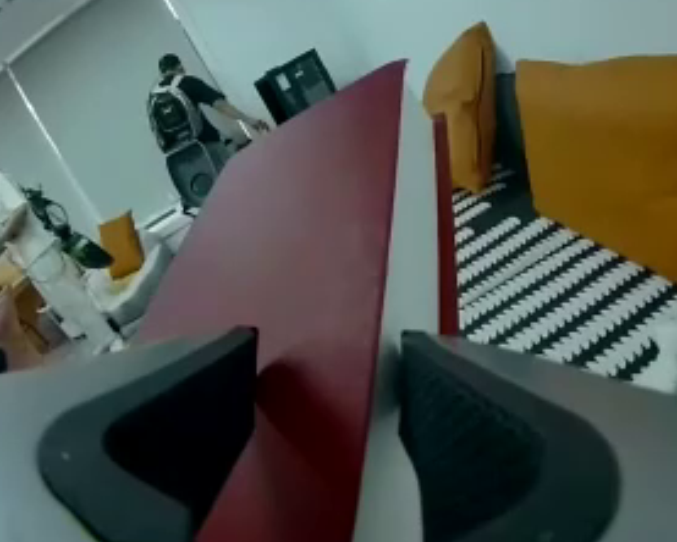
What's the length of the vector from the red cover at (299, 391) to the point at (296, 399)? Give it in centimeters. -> 0.2 centimeters
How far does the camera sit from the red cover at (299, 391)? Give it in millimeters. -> 112 millimeters
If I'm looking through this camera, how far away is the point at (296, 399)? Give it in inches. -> 4.4 inches
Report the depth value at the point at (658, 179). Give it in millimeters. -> 453 millimeters
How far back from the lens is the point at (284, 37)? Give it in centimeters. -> 258.5 centimeters
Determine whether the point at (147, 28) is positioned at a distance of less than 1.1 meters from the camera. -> No
